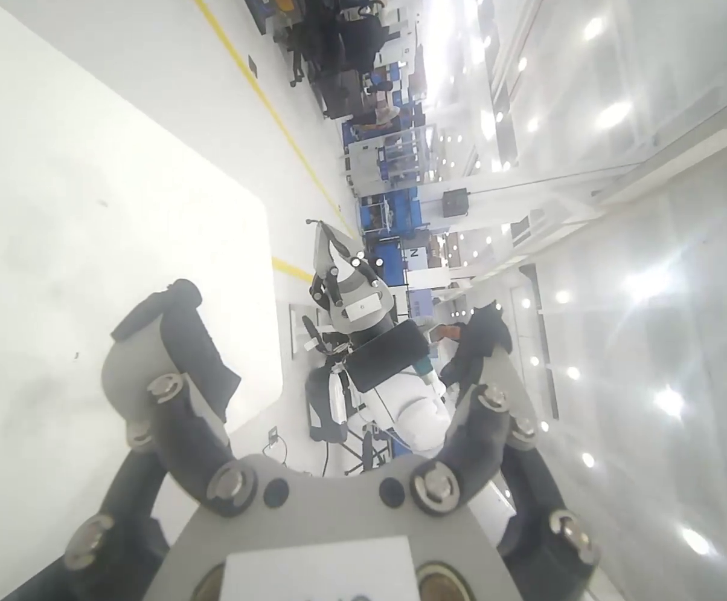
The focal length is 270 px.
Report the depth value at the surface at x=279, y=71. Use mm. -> Around 2729 mm.
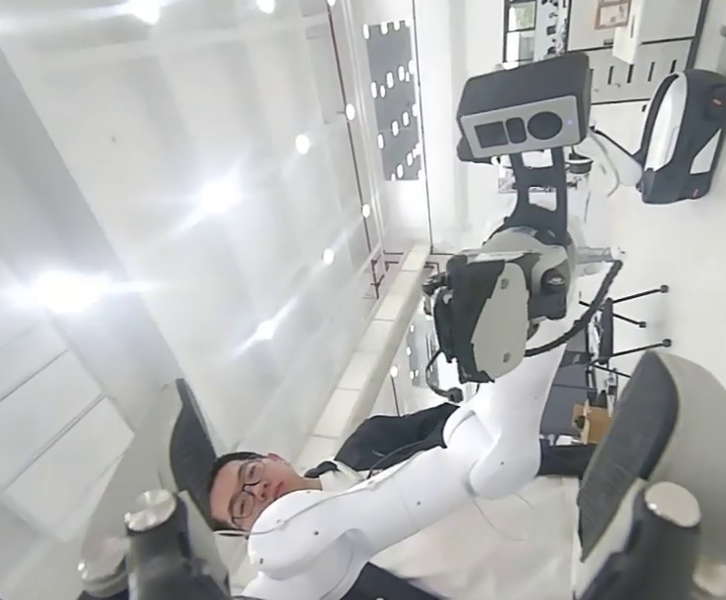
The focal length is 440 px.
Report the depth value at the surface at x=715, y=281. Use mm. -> Around 2258 mm.
